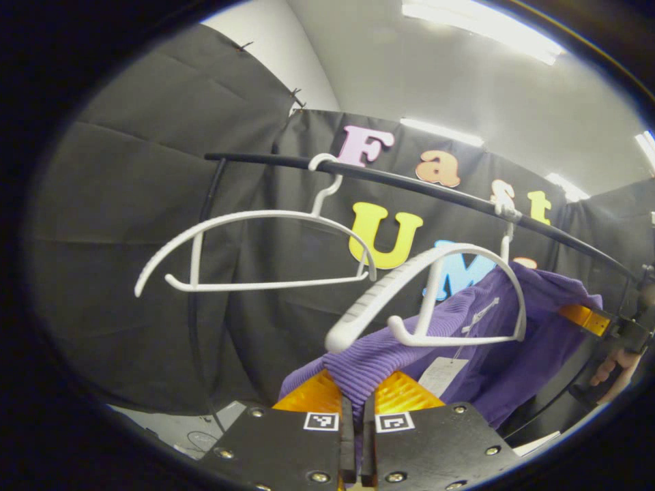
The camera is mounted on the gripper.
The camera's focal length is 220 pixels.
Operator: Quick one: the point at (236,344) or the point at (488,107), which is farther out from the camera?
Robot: point at (488,107)
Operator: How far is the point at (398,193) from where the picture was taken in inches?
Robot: 38.9
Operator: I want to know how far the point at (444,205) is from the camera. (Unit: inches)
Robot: 37.0
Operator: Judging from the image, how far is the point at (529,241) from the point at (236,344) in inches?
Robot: 64.6
